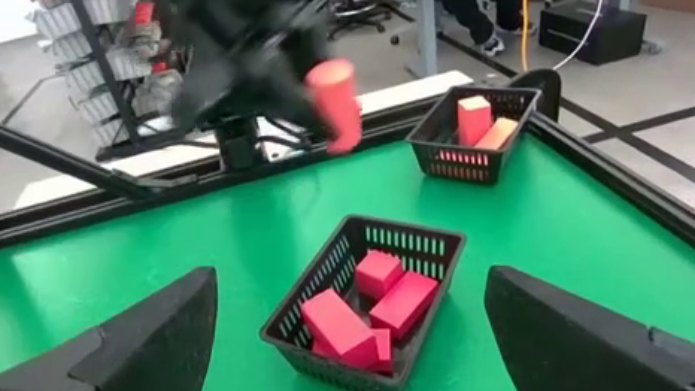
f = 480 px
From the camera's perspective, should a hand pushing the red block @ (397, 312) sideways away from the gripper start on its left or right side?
left
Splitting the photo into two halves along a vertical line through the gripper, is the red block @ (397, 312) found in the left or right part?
right
